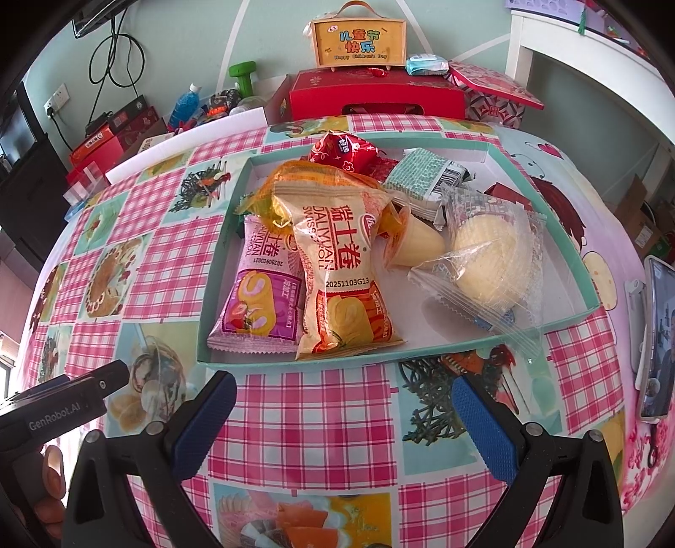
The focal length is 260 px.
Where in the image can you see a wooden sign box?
[359,38]

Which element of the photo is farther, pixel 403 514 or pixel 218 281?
pixel 218 281

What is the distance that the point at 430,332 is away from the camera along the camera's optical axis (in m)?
0.162

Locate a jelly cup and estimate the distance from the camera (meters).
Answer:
[417, 247], 0.163 meters

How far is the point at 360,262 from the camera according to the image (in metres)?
0.122

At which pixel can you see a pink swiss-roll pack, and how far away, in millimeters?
(257, 295), 150 millimeters

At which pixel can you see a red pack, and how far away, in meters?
(341,150), 0.209 meters

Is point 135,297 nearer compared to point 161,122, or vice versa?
point 135,297

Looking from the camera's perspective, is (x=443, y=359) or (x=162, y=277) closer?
(x=443, y=359)

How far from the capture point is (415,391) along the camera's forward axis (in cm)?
15.0

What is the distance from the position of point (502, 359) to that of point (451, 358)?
38 millimetres

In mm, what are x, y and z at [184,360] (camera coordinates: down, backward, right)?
(49, -170, -122)

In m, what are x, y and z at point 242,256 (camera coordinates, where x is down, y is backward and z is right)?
(-0.028, -0.169, -0.069)

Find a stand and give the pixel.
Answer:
(638, 323)

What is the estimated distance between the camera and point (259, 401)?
0.154 m

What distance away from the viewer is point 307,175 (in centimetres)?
15.0

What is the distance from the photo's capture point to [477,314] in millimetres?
127

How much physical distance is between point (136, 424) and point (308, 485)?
149 mm

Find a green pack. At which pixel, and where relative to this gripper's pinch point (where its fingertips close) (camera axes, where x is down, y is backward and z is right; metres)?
(422, 179), offset (-0.125, -0.045, 0.059)

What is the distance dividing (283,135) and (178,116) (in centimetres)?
46.4

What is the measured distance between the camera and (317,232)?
118 millimetres

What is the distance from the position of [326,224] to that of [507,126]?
62.2 centimetres

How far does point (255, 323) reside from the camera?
0.148m
